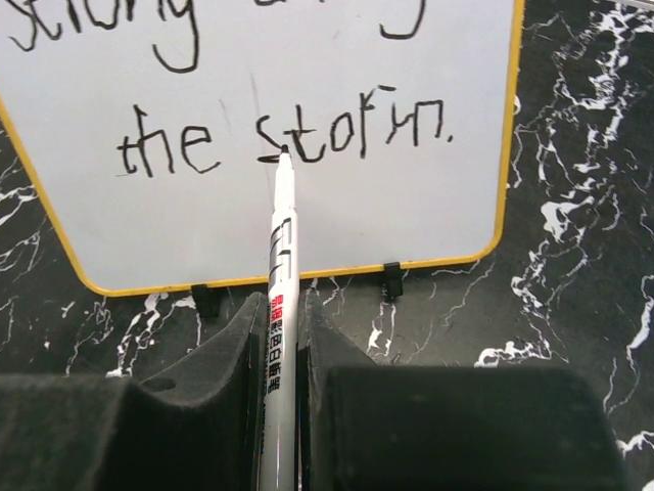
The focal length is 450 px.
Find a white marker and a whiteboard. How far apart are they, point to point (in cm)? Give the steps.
White marker: pixel (275, 409), depth: about 10.7 cm
Whiteboard: pixel (193, 82), depth: about 28.9 cm
Offset in the image plane: about 16.2 cm
Depth offset = 28.9 - 10.7 = 18.2 cm
Total distance = sqrt(offset in the image plane^2 + depth offset^2) = sqrt(16.2^2 + 18.2^2) = 24.4 cm
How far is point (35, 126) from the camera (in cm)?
30.7
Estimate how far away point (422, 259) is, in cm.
35.3
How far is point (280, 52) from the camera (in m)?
0.278
